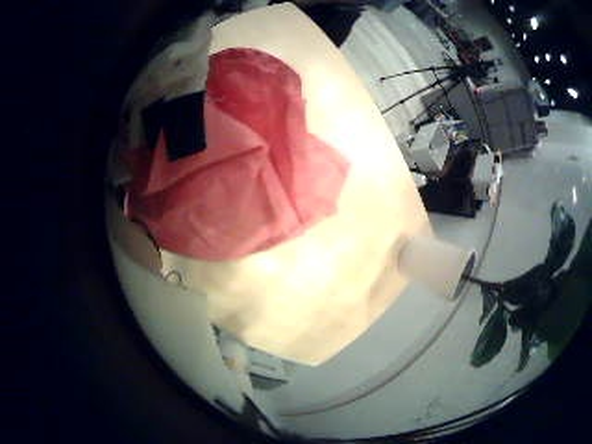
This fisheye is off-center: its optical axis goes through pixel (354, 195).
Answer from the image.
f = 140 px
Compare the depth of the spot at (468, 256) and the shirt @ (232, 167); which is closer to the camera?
shirt @ (232, 167)
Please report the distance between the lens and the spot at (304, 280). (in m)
0.290
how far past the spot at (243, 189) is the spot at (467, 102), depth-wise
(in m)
0.967
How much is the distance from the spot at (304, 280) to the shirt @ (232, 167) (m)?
0.284
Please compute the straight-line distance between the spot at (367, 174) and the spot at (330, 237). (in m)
0.183
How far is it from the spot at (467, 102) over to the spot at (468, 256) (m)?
1.829
